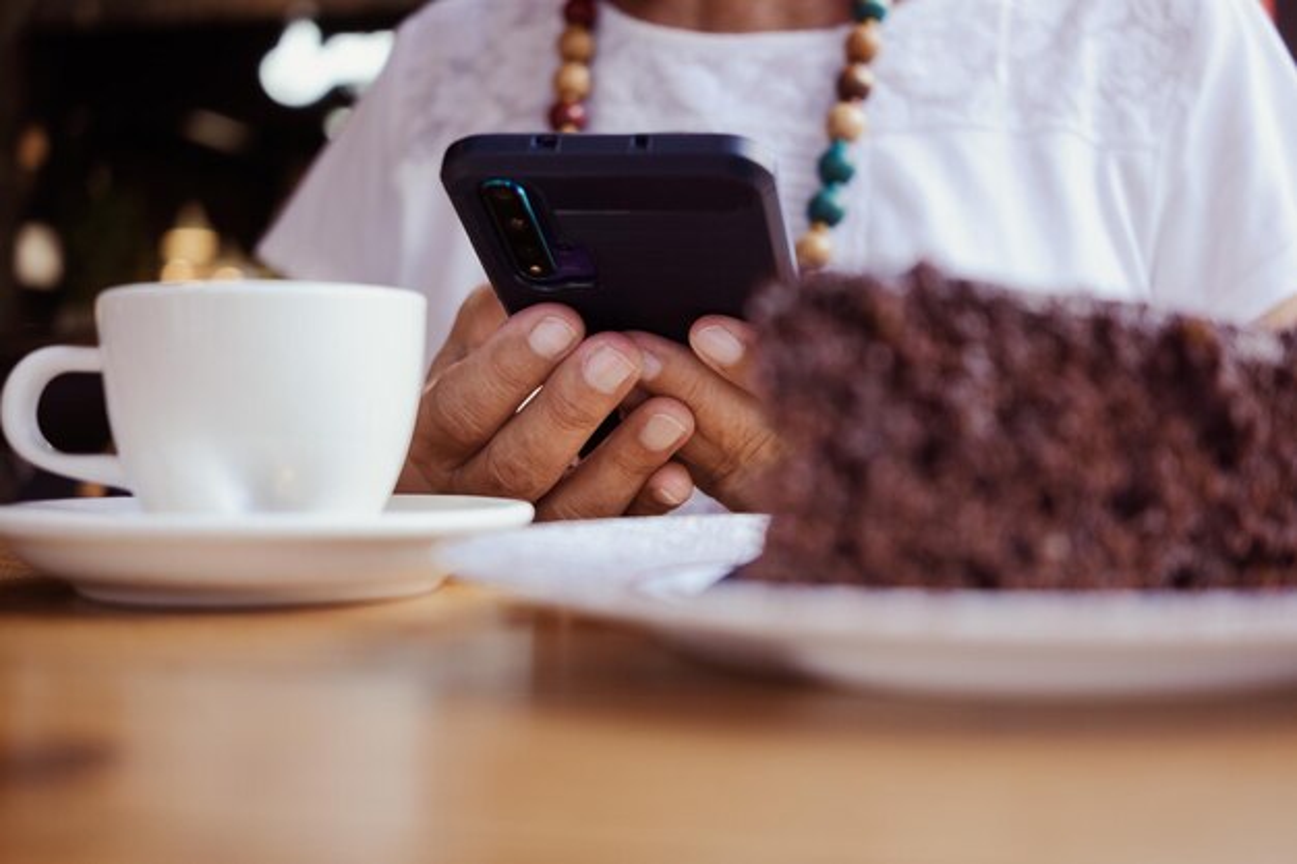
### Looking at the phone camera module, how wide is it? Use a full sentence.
To fit around the phone camera module, the fingers should spread 0.011 metres.

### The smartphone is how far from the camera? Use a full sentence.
The smartphone has a depth from the camera of 0.528 metres.

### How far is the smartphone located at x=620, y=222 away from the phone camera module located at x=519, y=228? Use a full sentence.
The vector from the smartphone located at x=620, y=222 to the phone camera module located at x=519, y=228 has a length of 0.029 metres.

